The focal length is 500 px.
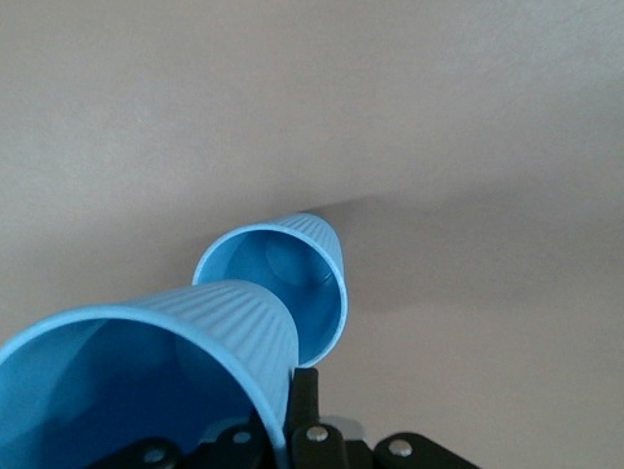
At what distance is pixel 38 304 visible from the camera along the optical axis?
42.2cm

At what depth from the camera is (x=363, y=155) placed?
0.35 meters

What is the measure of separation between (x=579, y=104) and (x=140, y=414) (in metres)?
0.31

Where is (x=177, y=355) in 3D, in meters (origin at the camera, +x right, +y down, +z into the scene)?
(-0.056, 0.051, 0.212)

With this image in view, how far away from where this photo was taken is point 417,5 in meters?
0.32

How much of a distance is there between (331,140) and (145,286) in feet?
0.62

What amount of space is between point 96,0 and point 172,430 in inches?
12.08

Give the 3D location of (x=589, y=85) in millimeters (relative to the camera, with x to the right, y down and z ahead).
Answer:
(178, -95, 310)

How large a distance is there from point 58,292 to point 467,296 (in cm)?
32.4

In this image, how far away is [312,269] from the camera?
1.170ft

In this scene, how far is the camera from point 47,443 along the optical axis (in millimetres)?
151

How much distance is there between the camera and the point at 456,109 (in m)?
0.33

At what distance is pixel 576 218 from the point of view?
13.01 inches

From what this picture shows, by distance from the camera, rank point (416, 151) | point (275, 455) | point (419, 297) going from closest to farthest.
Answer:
point (275, 455) → point (416, 151) → point (419, 297)

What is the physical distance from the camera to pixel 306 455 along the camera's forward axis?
0.11m

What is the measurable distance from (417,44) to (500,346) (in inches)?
8.67

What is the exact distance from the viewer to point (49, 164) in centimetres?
38.9

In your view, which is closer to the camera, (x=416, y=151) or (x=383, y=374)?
(x=416, y=151)

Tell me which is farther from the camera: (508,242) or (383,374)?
(383,374)

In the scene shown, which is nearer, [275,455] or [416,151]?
[275,455]

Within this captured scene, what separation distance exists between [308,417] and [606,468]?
0.35 metres

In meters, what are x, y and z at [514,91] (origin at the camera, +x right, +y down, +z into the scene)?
(0.132, -0.094, 0.318)

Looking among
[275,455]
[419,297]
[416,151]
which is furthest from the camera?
[419,297]
